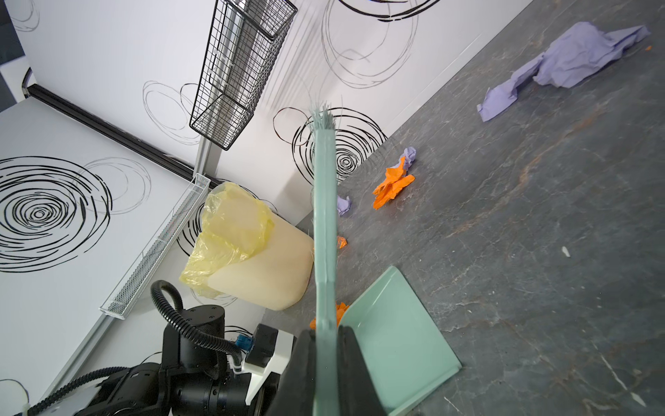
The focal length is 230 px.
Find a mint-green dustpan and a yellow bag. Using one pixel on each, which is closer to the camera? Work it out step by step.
Mint-green dustpan: pixel (409, 357), depth ≈ 25.6 cm
Yellow bag: pixel (236, 223), depth ≈ 52.2 cm
Compare the depths: 25.6 < 52.2
Closer: mint-green dustpan
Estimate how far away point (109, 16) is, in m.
0.558
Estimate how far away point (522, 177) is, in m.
0.243
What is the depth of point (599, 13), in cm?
25.6
